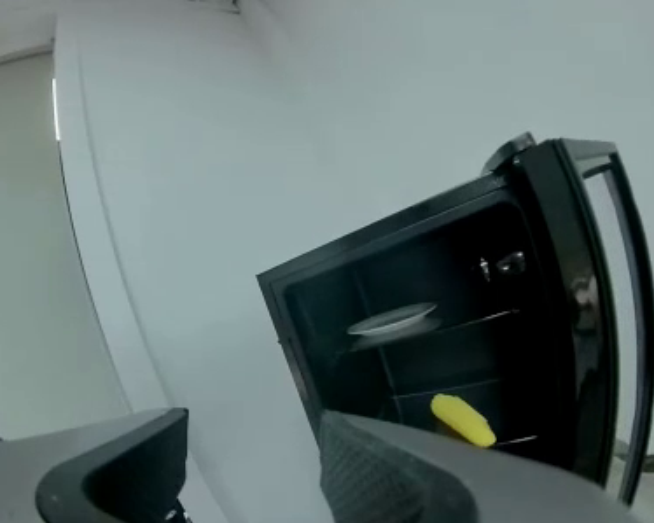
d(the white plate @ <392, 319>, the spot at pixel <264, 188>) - 68.6 centimetres
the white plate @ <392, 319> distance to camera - 51.0 centimetres
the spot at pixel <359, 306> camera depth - 60.4 centimetres
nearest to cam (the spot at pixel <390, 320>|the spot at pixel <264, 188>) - The spot at pixel <390, 320>
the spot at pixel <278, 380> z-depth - 79.1 centimetres
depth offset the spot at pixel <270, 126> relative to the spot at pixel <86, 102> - 45.8 centimetres
